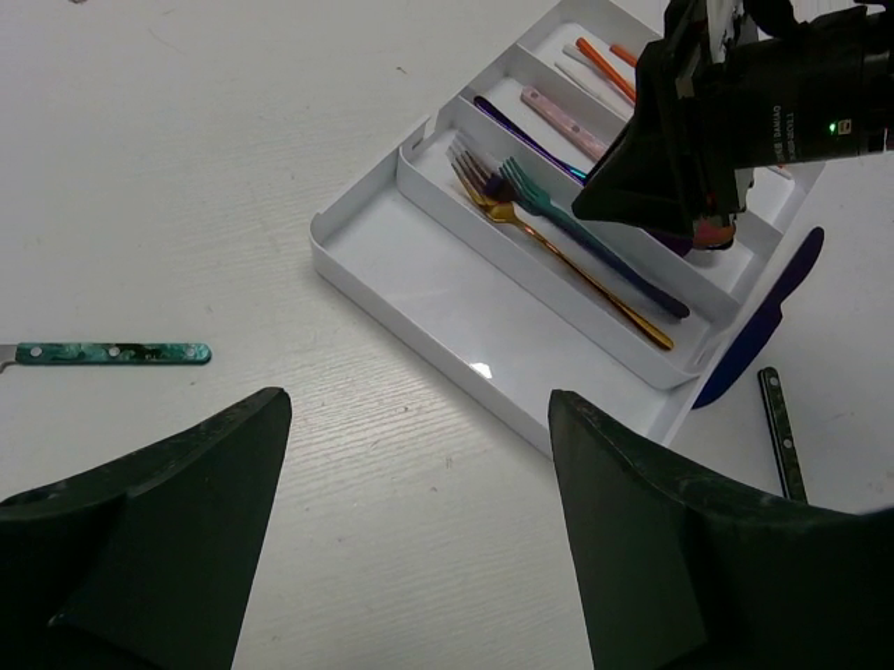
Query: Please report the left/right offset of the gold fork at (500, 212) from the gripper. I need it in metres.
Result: 0.05 metres right.
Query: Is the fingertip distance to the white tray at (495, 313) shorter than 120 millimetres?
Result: No.
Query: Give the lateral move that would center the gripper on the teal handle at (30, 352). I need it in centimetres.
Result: 25 centimetres left.
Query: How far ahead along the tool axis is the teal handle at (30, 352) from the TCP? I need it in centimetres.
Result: About 13 centimetres.
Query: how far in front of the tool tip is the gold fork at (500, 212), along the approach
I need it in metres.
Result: About 0.26 metres.
